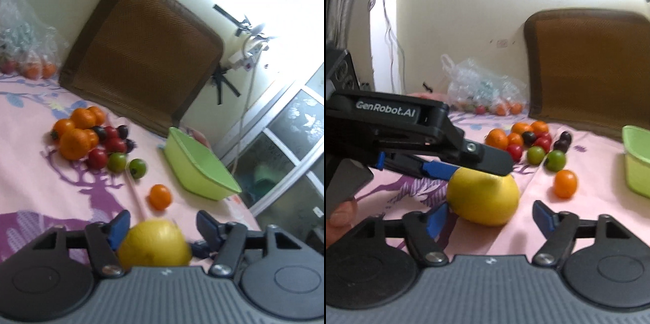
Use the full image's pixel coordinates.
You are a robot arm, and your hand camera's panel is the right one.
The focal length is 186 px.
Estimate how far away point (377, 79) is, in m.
0.687
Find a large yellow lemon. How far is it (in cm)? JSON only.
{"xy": [482, 198], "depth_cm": 12.9}
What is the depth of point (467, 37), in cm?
51.8
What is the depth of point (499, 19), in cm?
43.9
